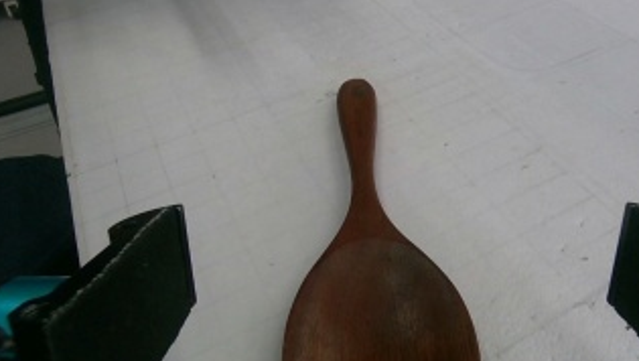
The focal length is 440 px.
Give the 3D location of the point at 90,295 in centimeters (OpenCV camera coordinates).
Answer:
(-3.3, 1.6, 6.5)

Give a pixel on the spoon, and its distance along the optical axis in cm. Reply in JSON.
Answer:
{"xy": [376, 311], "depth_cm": 17.0}

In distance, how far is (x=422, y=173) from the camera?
0.236 metres

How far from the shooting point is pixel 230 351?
182 millimetres

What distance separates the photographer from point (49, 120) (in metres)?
1.291

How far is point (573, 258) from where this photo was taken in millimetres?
192

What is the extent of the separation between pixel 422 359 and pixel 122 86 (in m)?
0.273

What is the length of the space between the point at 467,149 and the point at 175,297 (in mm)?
197

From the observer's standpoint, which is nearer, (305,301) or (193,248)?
(305,301)

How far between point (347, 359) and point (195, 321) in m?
0.073

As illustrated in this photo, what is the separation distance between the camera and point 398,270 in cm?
18.0

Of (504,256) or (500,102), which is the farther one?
(500,102)

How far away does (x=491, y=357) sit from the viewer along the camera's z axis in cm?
16.7

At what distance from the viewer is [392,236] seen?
193mm

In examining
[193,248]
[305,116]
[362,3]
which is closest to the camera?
[193,248]

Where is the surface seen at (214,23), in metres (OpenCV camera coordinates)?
(-0.084, -0.126, 0.368)

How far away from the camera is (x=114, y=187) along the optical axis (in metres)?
0.254

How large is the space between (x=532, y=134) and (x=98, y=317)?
0.797 ft
